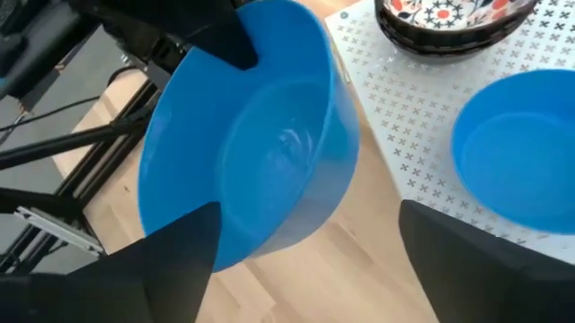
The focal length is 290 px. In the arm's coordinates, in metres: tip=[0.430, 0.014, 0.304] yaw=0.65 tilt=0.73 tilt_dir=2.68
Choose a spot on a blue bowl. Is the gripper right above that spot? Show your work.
Blue bowl: pixel (252, 142)
Spot straight below the gripper: (312, 212)
Error right in the picture ≈ -0.048 m
Error up in the picture ≈ 0.048 m
Picture right, in the arm's axes = (cos(yaw), sin(yaw)) = (cos(0.65), sin(0.65)) = (0.796, 0.605)
Picture up, in the arm's axes = (-sin(yaw), cos(yaw)) = (-0.605, 0.796)
Move = error right × picture right + error up × picture up = -0.048 × (0.796, 0.605) + 0.048 × (-0.605, 0.796) = (-0.067, 0.009) m
Goal = tip + move = (0.430, 0.014) + (-0.067, 0.009) = (0.363, 0.023) m
Distance to move = √((-0.067)² + 0.009²) = 0.068 m
Lined up (within 0.02 m)? 0.068 ≥ 0.02, so no
